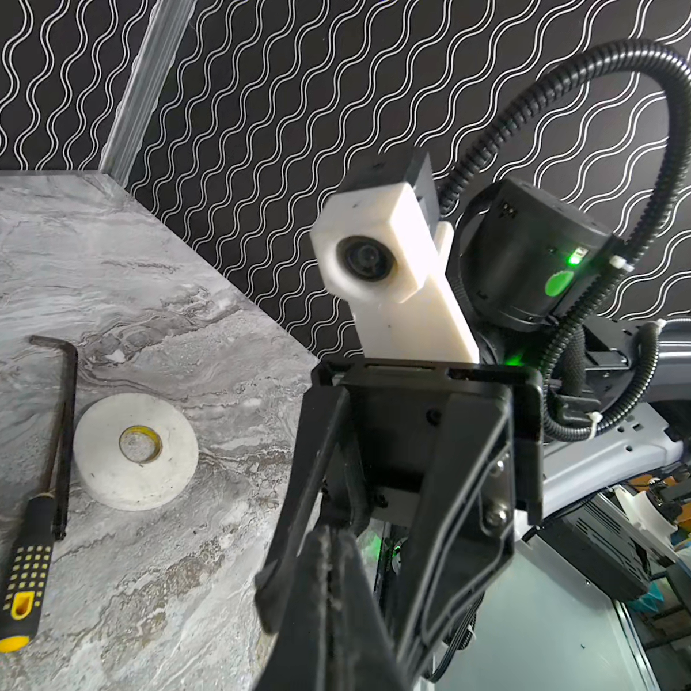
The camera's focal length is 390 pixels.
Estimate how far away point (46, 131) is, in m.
0.604
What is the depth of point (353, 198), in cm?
12.3
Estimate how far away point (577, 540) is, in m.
0.760
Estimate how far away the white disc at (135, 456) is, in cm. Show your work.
Actual span ≈ 11.8 cm
Edges: (135, 393), (135, 510)
Span in pixels = 510 - 393 = 117 px
Depth = focal length × actual span / span in pixels = 390 × 11.8 / 117 = 39.3 cm
